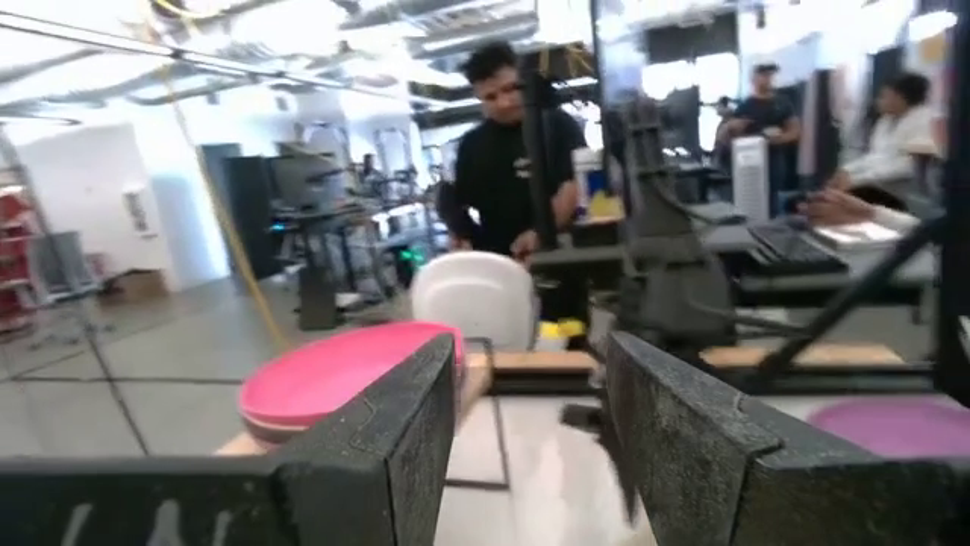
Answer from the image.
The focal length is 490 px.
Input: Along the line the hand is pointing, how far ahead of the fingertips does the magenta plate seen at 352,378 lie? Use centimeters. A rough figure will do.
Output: 31
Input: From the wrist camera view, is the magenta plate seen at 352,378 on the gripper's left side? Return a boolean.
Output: True
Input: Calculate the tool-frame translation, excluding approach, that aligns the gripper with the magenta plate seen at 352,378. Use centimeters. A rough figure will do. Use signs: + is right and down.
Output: [-14, 19]
